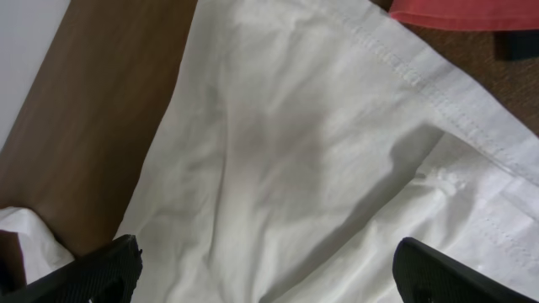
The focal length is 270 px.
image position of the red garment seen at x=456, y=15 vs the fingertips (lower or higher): higher
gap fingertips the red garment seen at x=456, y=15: 14 cm
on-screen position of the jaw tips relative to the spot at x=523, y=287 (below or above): above
